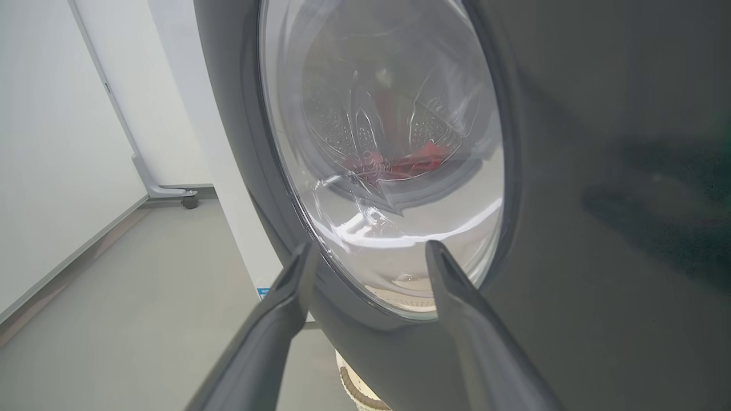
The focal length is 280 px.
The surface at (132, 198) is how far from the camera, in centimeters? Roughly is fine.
Estimated at 98 cm.
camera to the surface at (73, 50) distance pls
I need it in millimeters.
That's 740 mm.
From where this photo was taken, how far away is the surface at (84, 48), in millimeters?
Estimated at 770 mm.
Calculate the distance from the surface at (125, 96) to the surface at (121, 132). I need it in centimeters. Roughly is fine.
roughly 12 cm
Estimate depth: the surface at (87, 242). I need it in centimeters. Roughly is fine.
81 cm, roughly.
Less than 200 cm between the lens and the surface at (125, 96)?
Yep
